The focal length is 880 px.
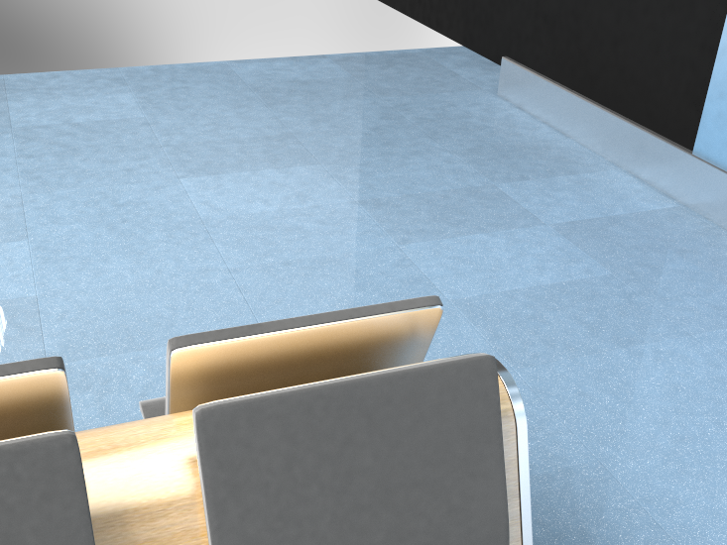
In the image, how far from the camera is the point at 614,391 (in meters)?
2.89

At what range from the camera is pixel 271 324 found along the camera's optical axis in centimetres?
146

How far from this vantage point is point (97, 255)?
357cm

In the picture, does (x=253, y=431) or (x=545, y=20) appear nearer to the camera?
(x=253, y=431)

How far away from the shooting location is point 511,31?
623 centimetres

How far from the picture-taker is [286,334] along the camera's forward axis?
4.81 ft

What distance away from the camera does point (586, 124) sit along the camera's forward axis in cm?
494

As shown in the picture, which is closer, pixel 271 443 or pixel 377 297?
pixel 271 443

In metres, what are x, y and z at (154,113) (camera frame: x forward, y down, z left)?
(5.18, -0.93, 1.23)

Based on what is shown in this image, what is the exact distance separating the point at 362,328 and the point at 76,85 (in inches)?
183

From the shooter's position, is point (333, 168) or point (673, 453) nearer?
point (673, 453)

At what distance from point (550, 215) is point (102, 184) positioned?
2131 mm

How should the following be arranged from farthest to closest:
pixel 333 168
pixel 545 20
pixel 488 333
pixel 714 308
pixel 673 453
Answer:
pixel 545 20, pixel 333 168, pixel 714 308, pixel 488 333, pixel 673 453

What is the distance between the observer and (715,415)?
9.18 feet

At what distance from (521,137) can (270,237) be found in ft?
6.33

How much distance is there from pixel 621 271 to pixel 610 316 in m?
0.40

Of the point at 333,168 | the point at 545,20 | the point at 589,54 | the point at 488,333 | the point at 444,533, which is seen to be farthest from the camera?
the point at 545,20

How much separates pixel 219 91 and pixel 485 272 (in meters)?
2.71

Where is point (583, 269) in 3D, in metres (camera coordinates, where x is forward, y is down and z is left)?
(3.66, -0.01, -0.91)

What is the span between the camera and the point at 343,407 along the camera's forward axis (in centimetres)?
132

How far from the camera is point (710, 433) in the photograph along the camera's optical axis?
2.72 metres

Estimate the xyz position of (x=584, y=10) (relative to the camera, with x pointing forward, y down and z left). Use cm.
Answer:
(543, -158, -134)

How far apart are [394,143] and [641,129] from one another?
1290 millimetres
